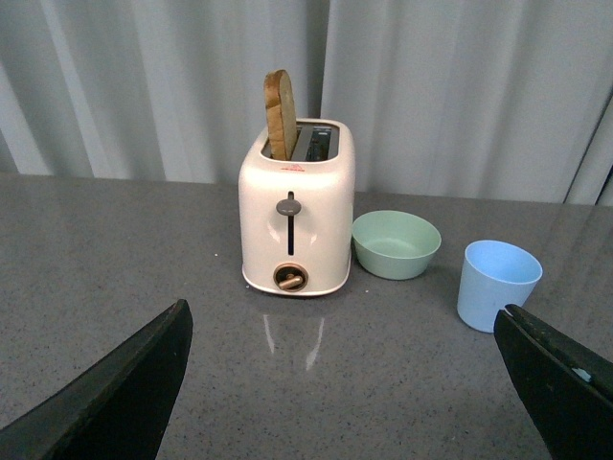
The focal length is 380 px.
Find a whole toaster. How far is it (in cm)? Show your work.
Position in the image: (294, 201)
Edges: (239, 207), (352, 207)
Span in the image = 352 - 239 = 113 px
Physical span: about 12.2 cm
Distance from the camera = focal length * physical span / span in the image = 380 * 12.2 / 113 = 41.0 cm
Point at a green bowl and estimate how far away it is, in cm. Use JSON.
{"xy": [397, 243], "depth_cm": 57.1}
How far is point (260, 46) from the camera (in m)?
0.599
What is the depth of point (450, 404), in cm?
34.5
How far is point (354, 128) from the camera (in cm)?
67.9
